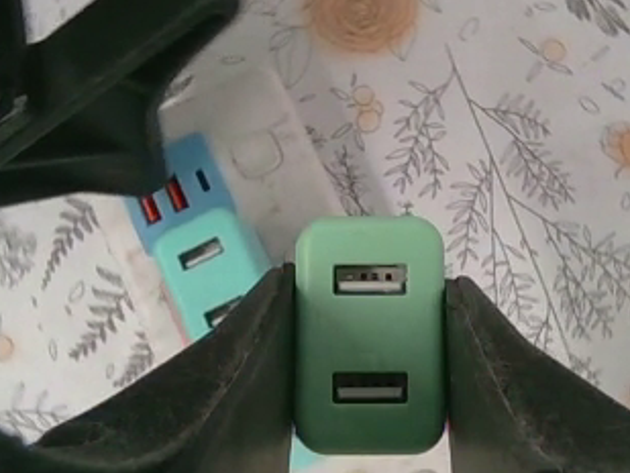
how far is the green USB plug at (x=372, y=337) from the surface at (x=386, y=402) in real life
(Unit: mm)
11 mm.
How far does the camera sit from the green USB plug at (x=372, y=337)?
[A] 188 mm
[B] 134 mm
B
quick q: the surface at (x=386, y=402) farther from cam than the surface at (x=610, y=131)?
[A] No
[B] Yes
A
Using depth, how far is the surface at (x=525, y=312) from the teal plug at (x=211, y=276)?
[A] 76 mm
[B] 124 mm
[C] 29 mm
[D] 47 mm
B
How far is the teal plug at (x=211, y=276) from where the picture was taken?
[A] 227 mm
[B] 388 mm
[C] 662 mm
A
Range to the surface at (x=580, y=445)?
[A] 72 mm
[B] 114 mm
A
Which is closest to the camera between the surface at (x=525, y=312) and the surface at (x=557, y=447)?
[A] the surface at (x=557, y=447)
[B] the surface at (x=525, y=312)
A
